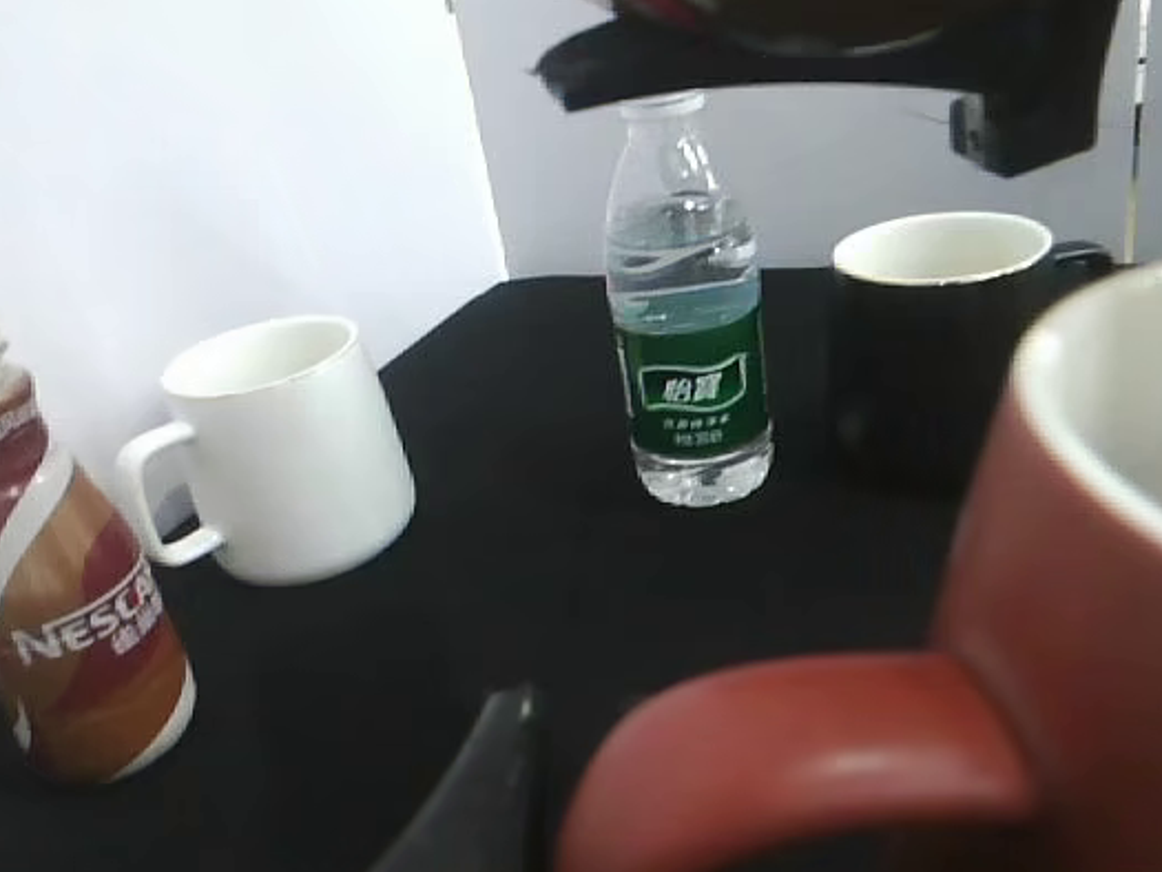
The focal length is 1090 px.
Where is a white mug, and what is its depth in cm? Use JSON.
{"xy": [277, 450], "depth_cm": 43.9}
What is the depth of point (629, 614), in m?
0.397
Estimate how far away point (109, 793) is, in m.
0.358
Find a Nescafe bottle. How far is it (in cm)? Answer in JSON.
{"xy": [56, 587], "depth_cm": 33.7}
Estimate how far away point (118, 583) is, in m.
0.352
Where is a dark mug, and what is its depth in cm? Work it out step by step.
Position in the image: (941, 344)
Opposite edges: (843, 451), (1004, 214)
Apparent span = √((1004 - 843)² + (451 - 214)²) = 287 px
True span ≈ 11.3 cm
Depth = focal length · true span / apparent span = 1090 · 11.3 / 287 = 42.9 cm
